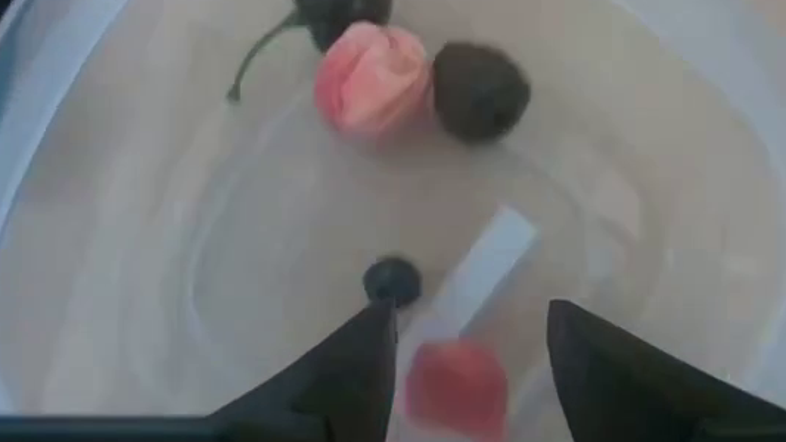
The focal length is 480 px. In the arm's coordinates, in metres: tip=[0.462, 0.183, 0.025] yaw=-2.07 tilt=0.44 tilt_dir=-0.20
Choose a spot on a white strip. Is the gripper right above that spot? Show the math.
White strip: at (477, 270)
Where the gripper would land: (472, 325)
Offset right in the image ≈ 0.002 m
Offset up in the image ≈ 0.016 m
Image right, in the arm's axes = (cos(yaw), sin(yaw)) = (cos(-2.07), sin(-2.07)) = (-0.479, -0.878)
Image up, in the arm's axes = (-sin(yaw), cos(yaw)) = (0.878, -0.479)
Move = offset right × image right + offset up × image up = 0.002 × (-0.479, -0.878) + 0.016 × (0.878, -0.479) = (0.013, -0.009) m
Goal = tip + move = (0.462, 0.183) + (0.013, -0.009) = (0.475, 0.174) m
Length of the move = √(0.013² + (-0.009)²) = 0.016 m
Lined up (within 0.02 m)? 0.016 < 0.02, so yes
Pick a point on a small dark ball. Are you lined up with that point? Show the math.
Small dark ball: at (391, 279)
Where the gripper would land: (472, 325)
Offset right in the image ≈ -0.023 m
Offset up in the image ≈ 0.013 m
Image right, in the arm's axes = (cos(yaw), sin(yaw)) = (cos(-2.07), sin(-2.07)) = (-0.479, -0.878)
Image up, in the arm's axes = (-sin(yaw), cos(yaw)) = (0.878, -0.479)
Move = offset right × image right + offset up × image up = -0.023 × (-0.479, -0.878) + 0.013 × (0.878, -0.479) = (0.022, 0.014) m
Goal = tip + move = (0.462, 0.183) + (0.022, 0.014) = (0.484, 0.197) m
Length of the move = √(0.022² + 0.014²) = 0.026 m
Lined up (within 0.02 m)? 0.026 ≥ 0.02, so no
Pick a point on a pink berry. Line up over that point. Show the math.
Pink berry: at (375, 78)
Where the gripper would land: (472, 325)
Offset right in the image ≈ -0.022 m
Offset up in the image ≈ 0.061 m
Image right, in the arm's axes = (cos(yaw), sin(yaw)) = (cos(-2.07), sin(-2.07)) = (-0.479, -0.878)
Image up, in the arm's axes = (-sin(yaw), cos(yaw)) = (0.878, -0.479)
Move = offset right × image right + offset up × image up = -0.022 × (-0.479, -0.878) + 0.061 × (0.878, -0.479) = (0.064, -0.010) m
Goal = tip + move = (0.462, 0.183) + (0.064, -0.010) = (0.526, 0.173) m
Length of the move = √(0.064² + (-0.010)²) = 0.065 m
Already lined up (within 0.02 m)? 0.065 ≥ 0.02, so no
